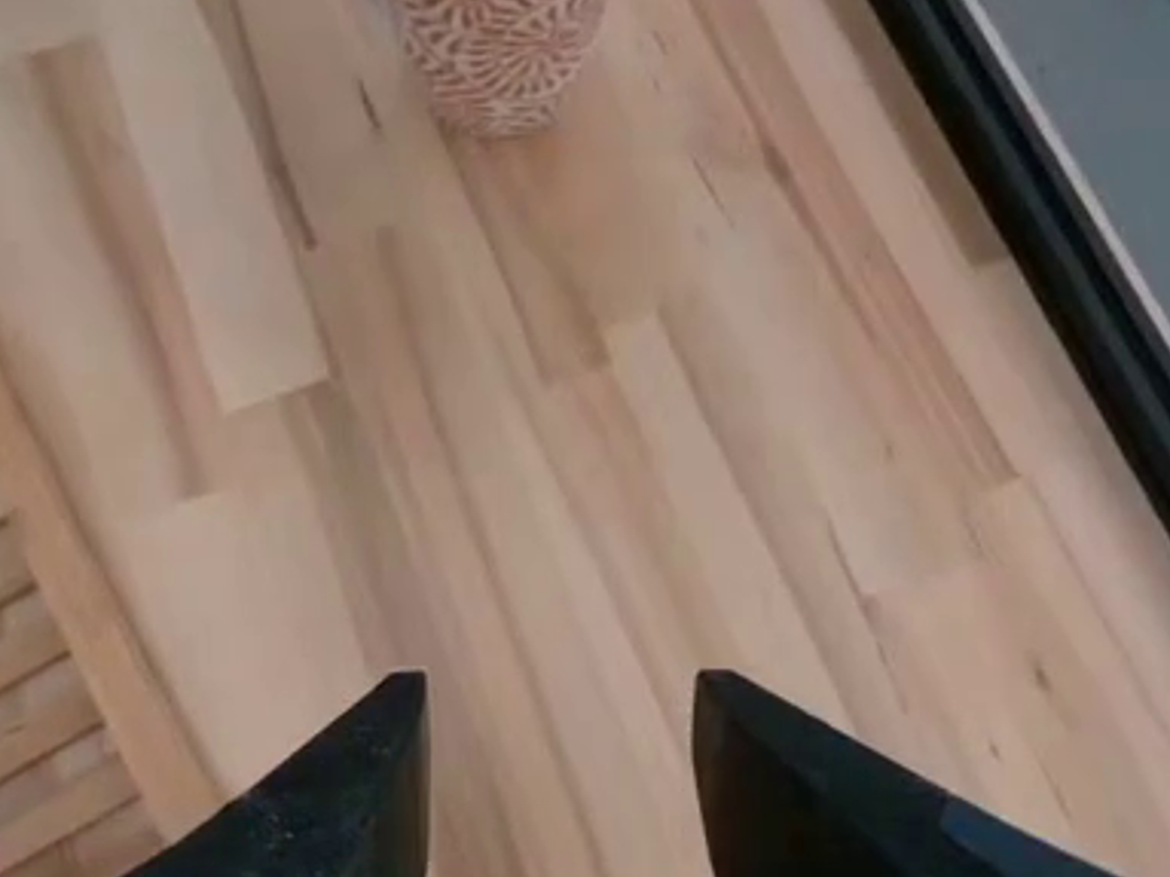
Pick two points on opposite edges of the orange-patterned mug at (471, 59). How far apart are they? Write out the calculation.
Real size ≈ 6.1 cm
Endpoints: (410, 59), (585, 59)
Apparent size = 585 - 410 = 175 px
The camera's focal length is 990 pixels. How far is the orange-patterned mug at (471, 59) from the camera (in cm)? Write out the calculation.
Distance = focal length * real size / apparent size = 990 * 6.1 / 175 = 34.5 cm
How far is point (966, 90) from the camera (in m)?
0.375
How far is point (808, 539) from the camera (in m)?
0.348
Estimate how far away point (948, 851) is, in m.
0.066
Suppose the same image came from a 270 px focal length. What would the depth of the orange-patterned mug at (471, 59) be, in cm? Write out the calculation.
Distance = focal length * real size / apparent size = 270 * 6.1 / 175 = 9.4 cm
